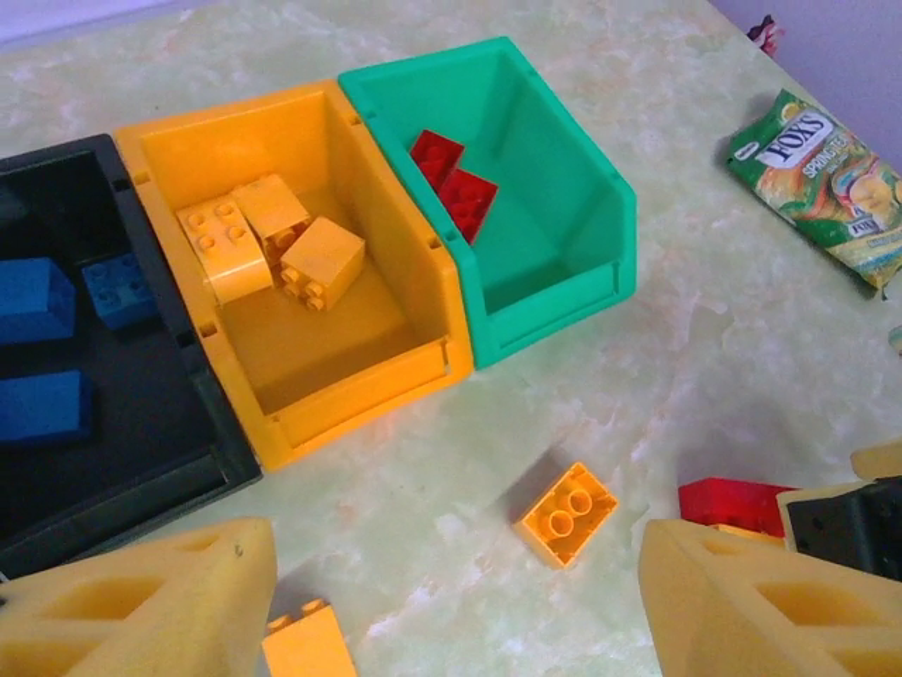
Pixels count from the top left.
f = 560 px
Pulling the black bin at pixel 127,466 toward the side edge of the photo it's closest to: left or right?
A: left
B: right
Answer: A
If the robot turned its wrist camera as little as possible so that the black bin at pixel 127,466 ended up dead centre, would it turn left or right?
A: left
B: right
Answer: A
